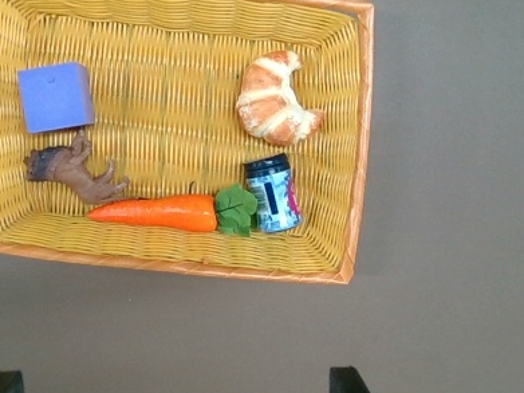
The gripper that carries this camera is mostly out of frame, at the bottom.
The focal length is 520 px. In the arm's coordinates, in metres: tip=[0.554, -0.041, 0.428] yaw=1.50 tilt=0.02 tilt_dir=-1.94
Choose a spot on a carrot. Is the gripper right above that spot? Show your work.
Carrot: at (185, 211)
Going straight down, the gripper lands at: (208, 203)
Offset right in the picture: about -0.025 m
Offset up in the picture: about -0.008 m
Picture right, in the arm's axes = (cos(yaw), sin(yaw)) = (cos(1.50), sin(1.50)) = (0.071, 0.997)
Picture up, in the arm's axes = (-sin(yaw), cos(yaw)) = (-0.997, 0.071)
Move = offset right * picture right + offset up * picture up = -0.025 * (0.071, 0.997) + (-0.008) * (-0.997, 0.071) = (0.006, -0.025) m
New position = tip + move = (0.554, -0.041) + (0.006, -0.025) = (0.560, -0.066) m
Distance to move = sqrt(0.006^2 + (-0.025)^2) = 0.026 m
Lined up (within 0.02 m)? 0.026 >= 0.02, so no
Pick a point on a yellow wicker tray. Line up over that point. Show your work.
Yellow wicker tray: at (166, 47)
Going straight down, the gripper lands at: (208, 203)
Offset right in the picture: about -0.043 m
Offset up in the picture: about 0.165 m
Picture right, in the arm's axes = (cos(yaw), sin(yaw)) = (cos(1.50), sin(1.50)) = (0.071, 0.997)
Picture up, in the arm's axes = (-sin(yaw), cos(yaw)) = (-0.997, 0.071)
Move = offset right * picture right + offset up * picture up = -0.043 * (0.071, 0.997) + 0.165 * (-0.997, 0.071) = (-0.168, -0.031) m
New position = tip + move = (0.554, -0.041) + (-0.168, -0.031) = (0.386, -0.072) m
Distance to move = sqrt((-0.168)^2 + (-0.031)^2) = 0.171 m
Already lined up (within 0.02 m)? 0.171 >= 0.02, so no
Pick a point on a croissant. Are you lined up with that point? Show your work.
Croissant: at (271, 114)
Going straight down, the gripper lands at: (208, 203)
Offset right in the picture: about 0.065 m
Offset up in the picture: about 0.092 m
Picture right, in the arm's axes = (cos(yaw), sin(yaw)) = (cos(1.50), sin(1.50)) = (0.071, 0.997)
Picture up, in the arm's axes = (-sin(yaw), cos(yaw)) = (-0.997, 0.071)
Move = offset right * picture right + offset up * picture up = 0.065 * (0.071, 0.997) + 0.092 * (-0.997, 0.071) = (-0.087, 0.071) m
New position = tip + move = (0.554, -0.041) + (-0.087, 0.071) = (0.467, 0.030) m
Distance to move = sqrt((-0.087)^2 + 0.071^2) = 0.112 m
Lined up (within 0.02 m)? 0.112 >= 0.02, so no
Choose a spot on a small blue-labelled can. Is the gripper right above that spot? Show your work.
Small blue-labelled can: at (268, 175)
Going straight down, the gripper lands at: (208, 203)
Offset right in the picture: about 0.062 m
Offset up in the picture: about 0.030 m
Picture right, in the arm's axes = (cos(yaw), sin(yaw)) = (cos(1.50), sin(1.50)) = (0.071, 0.997)
Picture up, in the arm's axes = (-sin(yaw), cos(yaw)) = (-0.997, 0.071)
Move = offset right * picture right + offset up * picture up = 0.062 * (0.071, 0.997) + 0.030 * (-0.997, 0.071) = (-0.026, 0.064) m
New position = tip + move = (0.554, -0.041) + (-0.026, 0.064) = (0.528, 0.023) m
Distance to move = sqrt((-0.026)^2 + 0.064^2) = 0.069 m
Lined up (within 0.02 m)? 0.069 >= 0.02, so no
